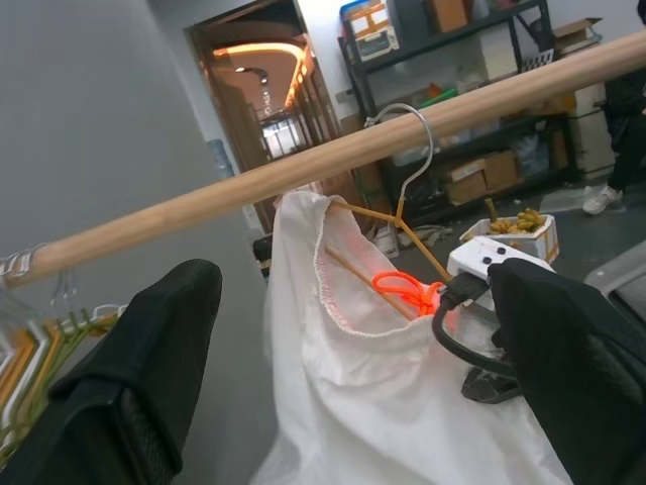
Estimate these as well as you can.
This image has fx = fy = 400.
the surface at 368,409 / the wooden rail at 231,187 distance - 8.5 inches
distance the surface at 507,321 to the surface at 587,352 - 1.2 inches
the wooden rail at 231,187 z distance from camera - 11.7 inches
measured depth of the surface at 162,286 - 3.2 inches
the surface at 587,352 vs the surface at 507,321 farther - the surface at 507,321
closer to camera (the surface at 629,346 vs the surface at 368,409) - the surface at 629,346
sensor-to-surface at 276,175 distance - 11.5 inches
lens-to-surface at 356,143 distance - 10.8 inches
